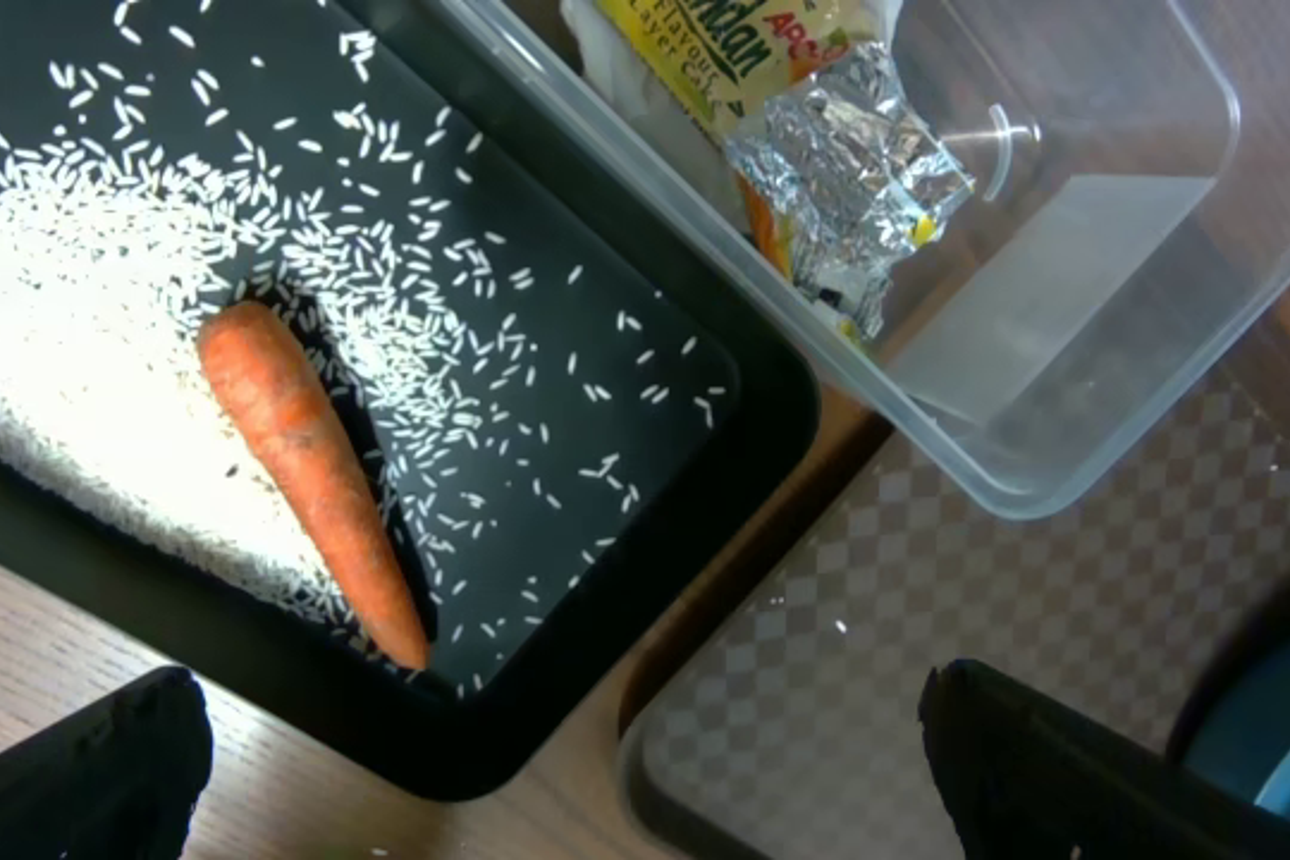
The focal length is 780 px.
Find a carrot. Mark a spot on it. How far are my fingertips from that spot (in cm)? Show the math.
Where the fingertips would meet: pixel (552, 706), depth: about 9.5 cm
Carrot: pixel (259, 373), depth: about 22.0 cm
Forward = object depth - fingertip depth = 22.0 - 9.5 = 12.5 cm
Right of the fingertips: about -8.4 cm
Down from the fingertips: about -5.0 cm
Distance = sqrt(forward^2 + right^2 + down^2) = sqrt(12.5^2 + (-8.4)^2 + (-5.0)^2) = 15.9 cm
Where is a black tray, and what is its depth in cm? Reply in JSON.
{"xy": [445, 744], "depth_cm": 27.7}
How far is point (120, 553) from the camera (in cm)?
24.7
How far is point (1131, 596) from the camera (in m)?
0.324
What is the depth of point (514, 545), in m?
0.275
